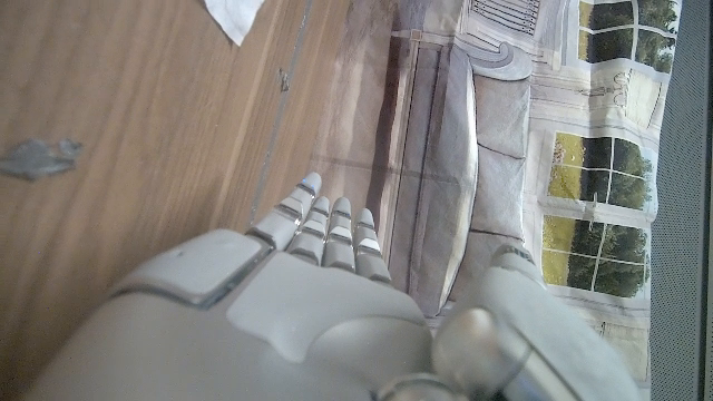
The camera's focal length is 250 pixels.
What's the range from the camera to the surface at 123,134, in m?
0.113 m

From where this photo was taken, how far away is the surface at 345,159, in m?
0.574 m

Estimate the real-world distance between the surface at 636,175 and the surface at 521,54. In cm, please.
38.5 cm

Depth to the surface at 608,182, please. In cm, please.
58.0 cm

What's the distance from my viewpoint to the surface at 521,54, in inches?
24.8 in

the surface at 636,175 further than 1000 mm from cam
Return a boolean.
false

